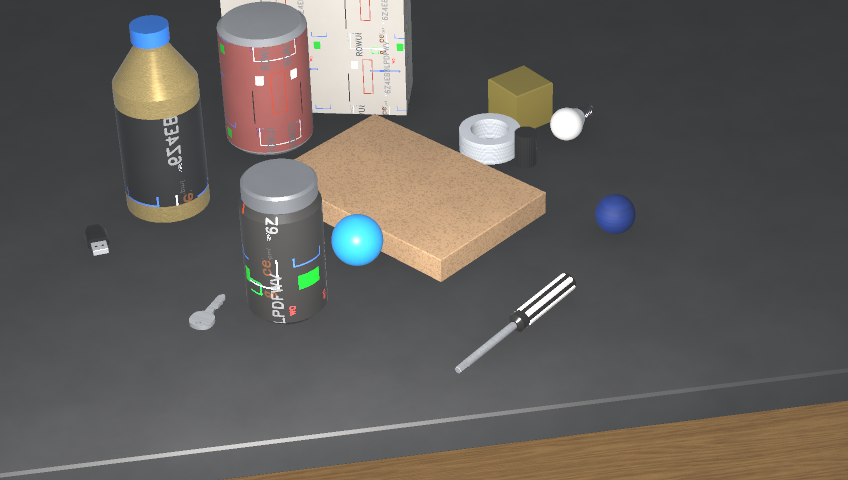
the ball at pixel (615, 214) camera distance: 1.5m
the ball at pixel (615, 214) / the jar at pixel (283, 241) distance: 0.3m
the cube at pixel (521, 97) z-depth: 1.6m
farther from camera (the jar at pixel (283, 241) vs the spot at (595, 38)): The spot at (595, 38)
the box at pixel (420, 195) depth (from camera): 1.5m
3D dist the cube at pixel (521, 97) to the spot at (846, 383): 0.4m
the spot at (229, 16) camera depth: 1.6m
